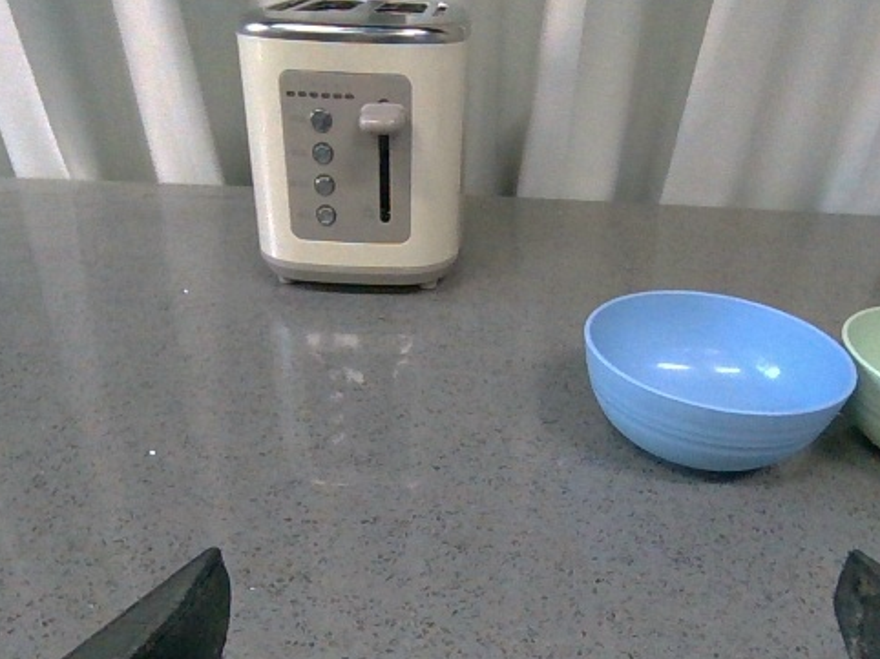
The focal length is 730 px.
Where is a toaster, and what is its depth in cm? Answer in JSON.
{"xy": [355, 83], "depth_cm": 46.4}
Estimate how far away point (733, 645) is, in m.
0.279
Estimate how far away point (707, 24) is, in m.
0.690
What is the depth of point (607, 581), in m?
0.305
